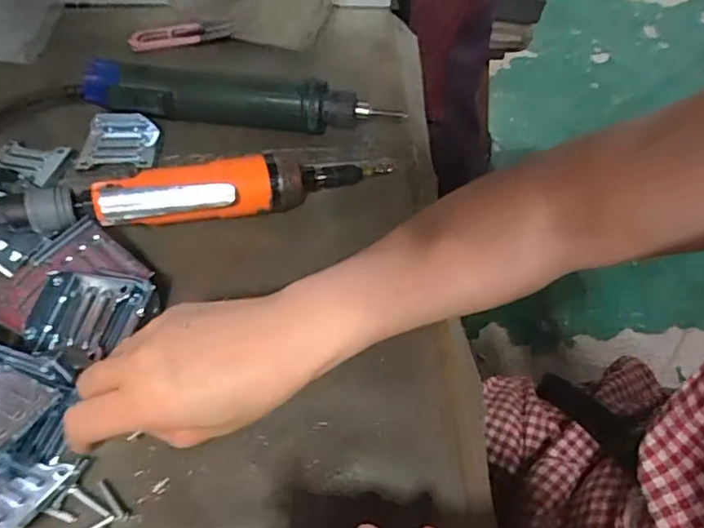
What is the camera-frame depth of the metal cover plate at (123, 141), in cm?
44.2
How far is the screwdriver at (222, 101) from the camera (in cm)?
46.0
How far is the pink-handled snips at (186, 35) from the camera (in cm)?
52.4
